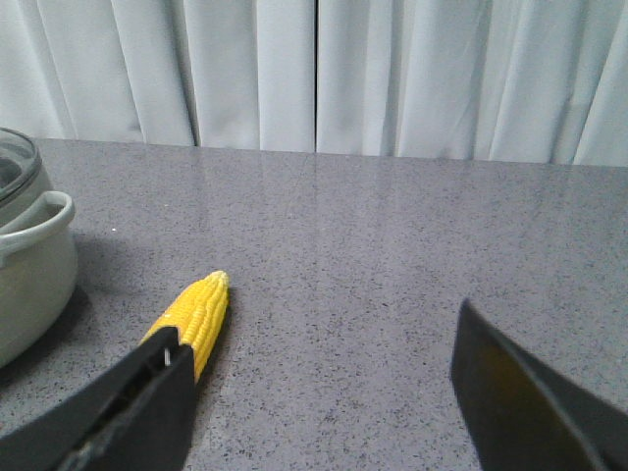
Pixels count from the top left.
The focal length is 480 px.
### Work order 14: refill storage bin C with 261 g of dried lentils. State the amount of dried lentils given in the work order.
261 g

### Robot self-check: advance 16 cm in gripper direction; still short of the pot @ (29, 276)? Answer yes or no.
Yes

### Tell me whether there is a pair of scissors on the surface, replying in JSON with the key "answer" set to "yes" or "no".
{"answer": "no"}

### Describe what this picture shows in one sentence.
A yellow, elongated object lies on a speckled grey surface between two dark gripper fingers, with part of a grey pot-like container at the left edge and a pale curtain behind.

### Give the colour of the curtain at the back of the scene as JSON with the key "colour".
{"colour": "white"}

